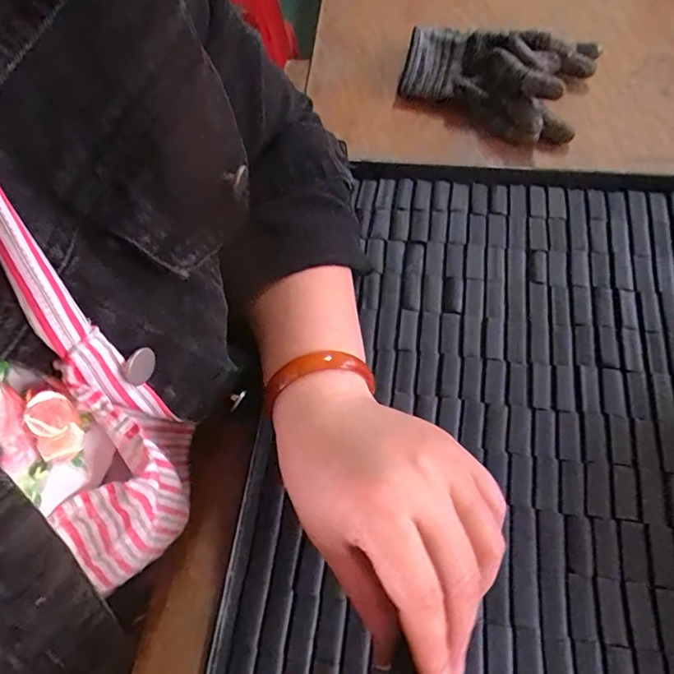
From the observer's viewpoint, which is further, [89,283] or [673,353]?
[673,353]

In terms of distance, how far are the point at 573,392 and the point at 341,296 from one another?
165mm

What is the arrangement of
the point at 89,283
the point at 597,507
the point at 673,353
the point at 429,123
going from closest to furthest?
the point at 89,283
the point at 597,507
the point at 673,353
the point at 429,123

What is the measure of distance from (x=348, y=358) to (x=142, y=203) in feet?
0.413

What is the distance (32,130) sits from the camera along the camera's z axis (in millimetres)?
177

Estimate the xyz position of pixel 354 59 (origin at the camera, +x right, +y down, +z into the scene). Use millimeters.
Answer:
(18, -282, 509)

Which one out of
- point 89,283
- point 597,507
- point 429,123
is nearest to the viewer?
point 89,283

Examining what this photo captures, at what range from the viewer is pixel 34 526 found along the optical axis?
0.179m

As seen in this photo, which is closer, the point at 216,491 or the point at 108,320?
the point at 108,320

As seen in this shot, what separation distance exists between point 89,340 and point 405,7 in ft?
1.770

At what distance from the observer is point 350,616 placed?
0.923ft

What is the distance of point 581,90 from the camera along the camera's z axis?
0.476m

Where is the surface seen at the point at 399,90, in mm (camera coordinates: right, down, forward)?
(60, -239, 486)

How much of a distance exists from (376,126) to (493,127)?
10.8cm

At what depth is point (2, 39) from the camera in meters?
0.161

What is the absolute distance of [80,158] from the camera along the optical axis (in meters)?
0.186

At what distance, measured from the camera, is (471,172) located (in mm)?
421

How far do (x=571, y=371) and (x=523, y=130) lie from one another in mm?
238

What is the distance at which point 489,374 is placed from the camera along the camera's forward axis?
33.9 centimetres

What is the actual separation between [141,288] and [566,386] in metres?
0.266

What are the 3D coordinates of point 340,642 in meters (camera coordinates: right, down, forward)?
(0.002, 0.168, 0.276)

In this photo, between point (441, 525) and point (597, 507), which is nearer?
point (441, 525)

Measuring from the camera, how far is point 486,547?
208 millimetres
